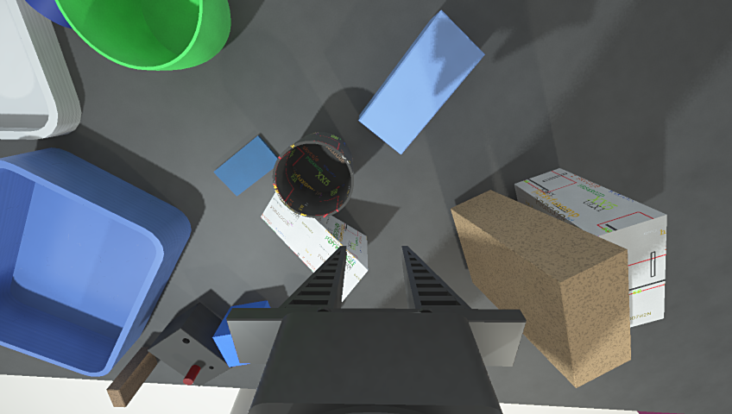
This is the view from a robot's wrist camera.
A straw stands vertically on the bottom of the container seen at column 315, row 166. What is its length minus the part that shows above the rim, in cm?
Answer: 5.6
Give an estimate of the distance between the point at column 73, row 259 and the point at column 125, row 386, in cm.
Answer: 16.6
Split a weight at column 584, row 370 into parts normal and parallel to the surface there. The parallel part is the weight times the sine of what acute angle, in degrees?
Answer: 12
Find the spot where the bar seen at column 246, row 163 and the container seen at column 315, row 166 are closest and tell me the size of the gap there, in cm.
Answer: 1.0
